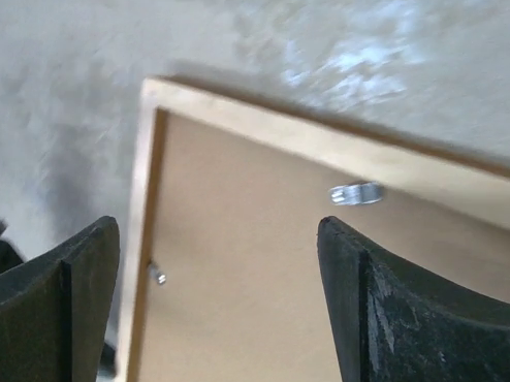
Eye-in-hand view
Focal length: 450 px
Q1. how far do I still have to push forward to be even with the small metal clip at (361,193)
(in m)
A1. about 0.029 m

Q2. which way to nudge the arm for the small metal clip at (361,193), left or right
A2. right

